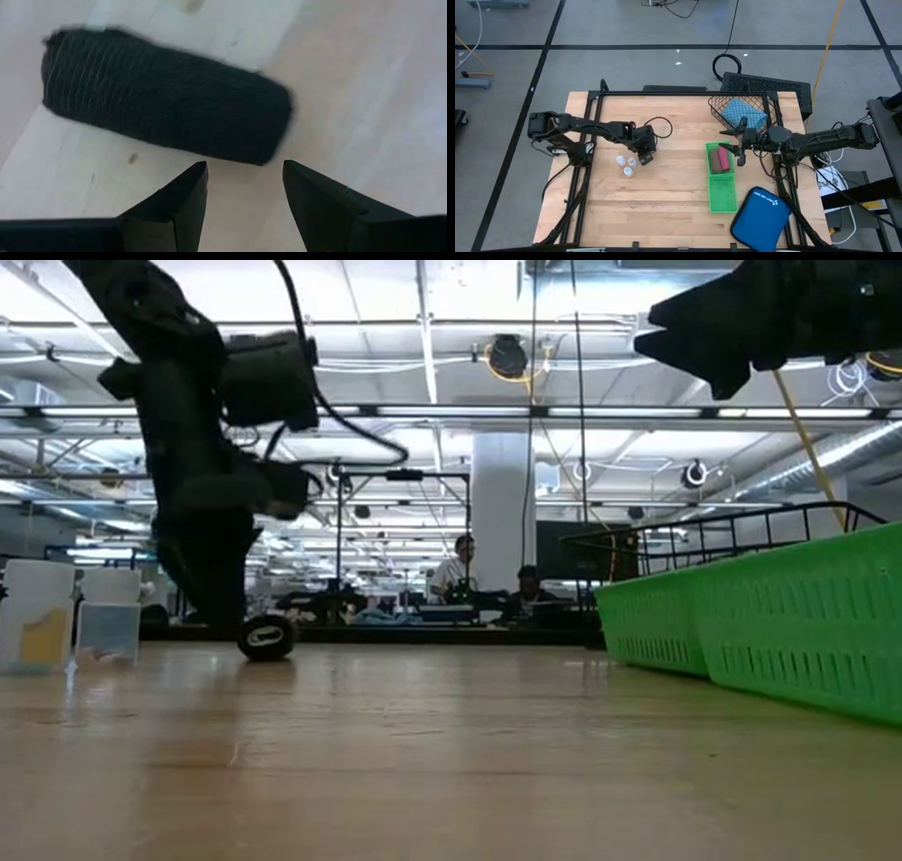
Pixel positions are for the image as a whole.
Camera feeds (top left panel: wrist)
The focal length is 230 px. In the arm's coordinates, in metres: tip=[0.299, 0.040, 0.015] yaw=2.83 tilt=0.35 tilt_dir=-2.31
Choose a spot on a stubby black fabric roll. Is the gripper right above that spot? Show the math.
Stubby black fabric roll: pixel (164, 105)
Going straight down, the gripper lands at: (241, 163)
Error right in the picture ≈ -0.039 m
Error up in the picture ≈ 0.030 m
Picture right, in the arm's axes = (cos(yaw), sin(yaw)) = (cos(2.83), sin(2.83)) = (-0.952, 0.307)
Picture up, in the arm's axes = (-sin(yaw), cos(yaw)) = (-0.307, -0.952)
Move = error right × picture right + error up × picture up = -0.039 × (-0.952, 0.307) + 0.030 × (-0.307, -0.952) = (0.028, -0.041) m
Target = tip + move = (0.299, 0.040) + (0.028, -0.041) = (0.327, -0.001) m
Distance to move = √(0.028² + (-0.041)²) = 0.050 m
Lined up (within 0.02 m)? 0.050 ≥ 0.02, so no
